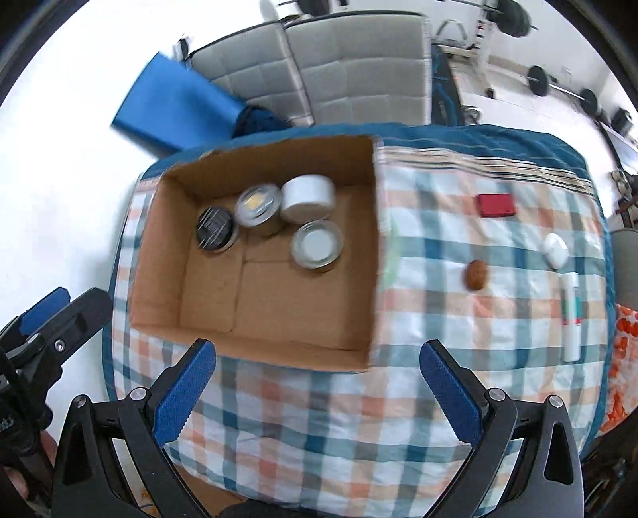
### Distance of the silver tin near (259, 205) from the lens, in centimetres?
33.6

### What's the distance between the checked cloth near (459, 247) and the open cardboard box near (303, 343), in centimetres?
26.1

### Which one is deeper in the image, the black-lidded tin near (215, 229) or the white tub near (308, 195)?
black-lidded tin

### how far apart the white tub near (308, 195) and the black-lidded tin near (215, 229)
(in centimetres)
16.9

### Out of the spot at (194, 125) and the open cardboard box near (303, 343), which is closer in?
open cardboard box near (303, 343)

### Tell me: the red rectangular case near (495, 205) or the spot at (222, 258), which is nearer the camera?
red rectangular case near (495, 205)

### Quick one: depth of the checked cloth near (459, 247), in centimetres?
30.8

